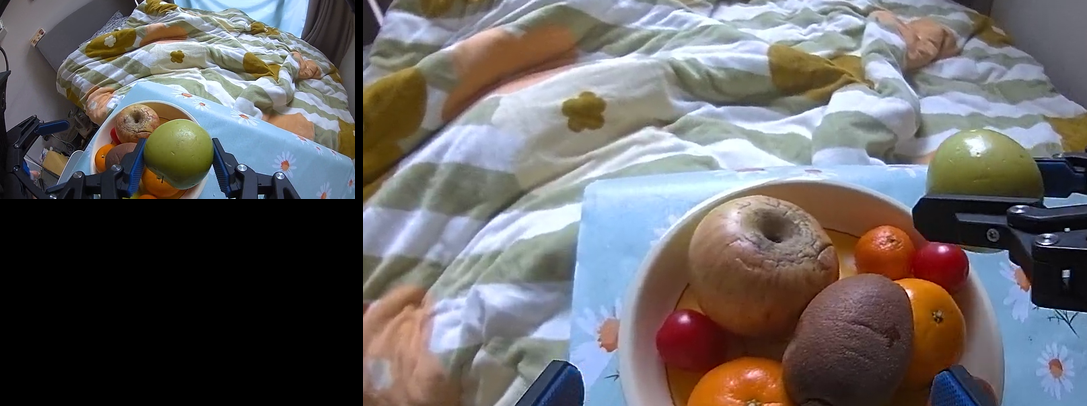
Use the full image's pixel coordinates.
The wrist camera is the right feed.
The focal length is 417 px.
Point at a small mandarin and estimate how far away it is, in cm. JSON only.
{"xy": [885, 254], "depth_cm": 22.0}
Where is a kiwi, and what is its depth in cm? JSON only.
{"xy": [850, 348], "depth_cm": 14.5}
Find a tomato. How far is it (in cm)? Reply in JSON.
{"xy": [941, 267], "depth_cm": 20.8}
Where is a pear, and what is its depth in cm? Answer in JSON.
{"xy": [984, 166], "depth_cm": 14.0}
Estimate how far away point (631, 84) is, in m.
0.556
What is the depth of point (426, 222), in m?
0.421
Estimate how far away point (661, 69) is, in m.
0.573
